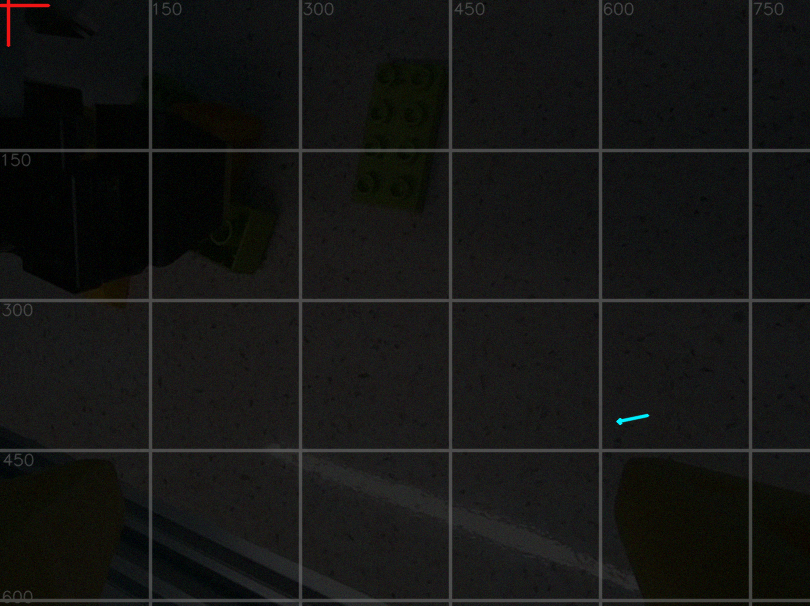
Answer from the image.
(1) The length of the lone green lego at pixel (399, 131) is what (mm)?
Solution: 64 millimeters
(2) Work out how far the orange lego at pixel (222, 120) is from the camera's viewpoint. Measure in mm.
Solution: 264 millimeters
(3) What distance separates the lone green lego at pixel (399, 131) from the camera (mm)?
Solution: 242 millimeters
